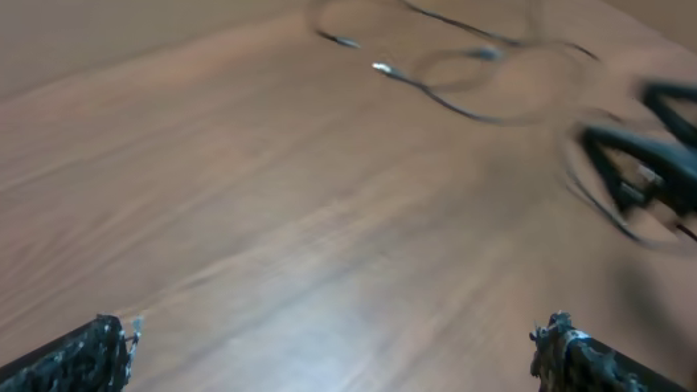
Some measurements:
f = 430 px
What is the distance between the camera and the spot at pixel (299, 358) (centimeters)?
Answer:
Approximately 39.9 centimeters.
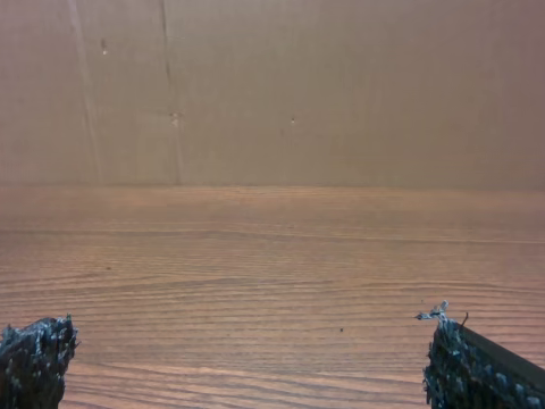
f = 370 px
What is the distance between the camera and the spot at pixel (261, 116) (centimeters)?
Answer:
Approximately 58.6 centimeters.
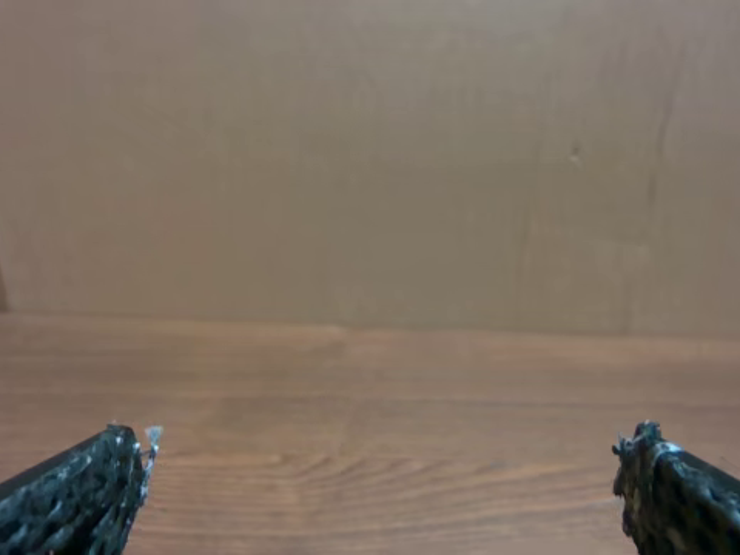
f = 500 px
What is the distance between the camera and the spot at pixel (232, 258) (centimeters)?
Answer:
Approximately 63.9 centimeters.
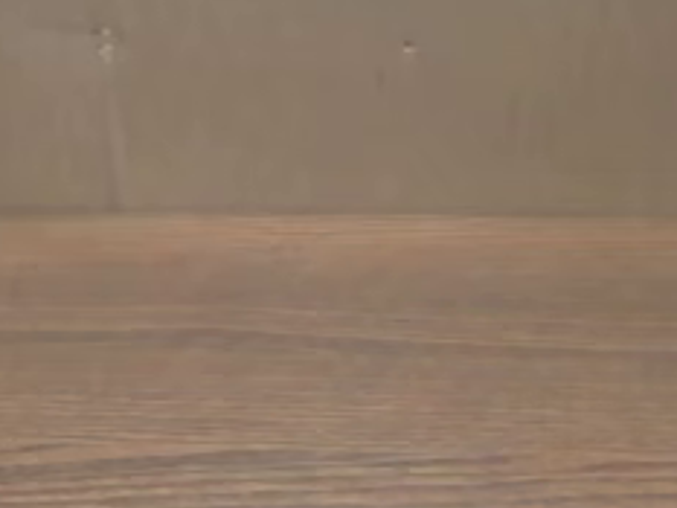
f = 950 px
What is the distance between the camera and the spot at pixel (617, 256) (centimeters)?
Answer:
Approximately 57.1 centimeters.
